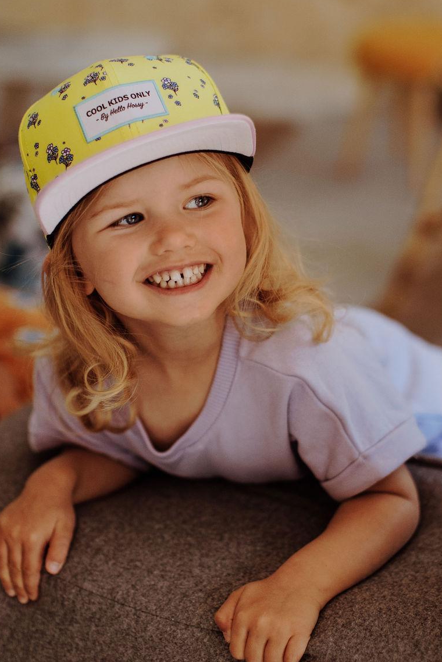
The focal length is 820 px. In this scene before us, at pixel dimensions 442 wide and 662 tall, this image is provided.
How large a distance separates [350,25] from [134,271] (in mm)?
3598

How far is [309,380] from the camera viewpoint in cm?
86

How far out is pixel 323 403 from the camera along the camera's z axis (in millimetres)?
853

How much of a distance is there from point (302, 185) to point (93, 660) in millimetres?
2552

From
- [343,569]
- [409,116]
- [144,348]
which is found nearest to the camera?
[343,569]

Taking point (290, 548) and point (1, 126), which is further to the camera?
point (1, 126)

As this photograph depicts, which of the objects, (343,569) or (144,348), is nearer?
(343,569)

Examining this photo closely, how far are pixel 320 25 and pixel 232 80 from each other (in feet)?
1.72

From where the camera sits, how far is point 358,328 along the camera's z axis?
107 centimetres

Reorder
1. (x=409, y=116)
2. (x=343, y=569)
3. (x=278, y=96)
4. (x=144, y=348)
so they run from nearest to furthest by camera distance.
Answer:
1. (x=343, y=569)
2. (x=144, y=348)
3. (x=409, y=116)
4. (x=278, y=96)

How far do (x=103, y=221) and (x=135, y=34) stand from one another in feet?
12.6

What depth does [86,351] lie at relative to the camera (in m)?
0.90

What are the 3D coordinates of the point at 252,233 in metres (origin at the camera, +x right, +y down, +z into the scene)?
(0.03, -0.11, 0.91)

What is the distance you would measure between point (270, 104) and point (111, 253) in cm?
349

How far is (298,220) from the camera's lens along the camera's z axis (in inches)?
113

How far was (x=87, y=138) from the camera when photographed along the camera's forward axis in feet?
2.50

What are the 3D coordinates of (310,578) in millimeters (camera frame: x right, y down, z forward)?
(84, 231, 778)

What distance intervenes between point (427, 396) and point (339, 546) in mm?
402

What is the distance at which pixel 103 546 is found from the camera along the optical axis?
88cm

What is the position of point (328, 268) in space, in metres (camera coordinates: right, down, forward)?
(0.33, -0.19, 2.53)

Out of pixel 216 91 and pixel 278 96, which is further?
pixel 278 96

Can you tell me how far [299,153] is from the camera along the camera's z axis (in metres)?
3.52

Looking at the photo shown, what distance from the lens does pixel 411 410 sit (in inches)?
35.3
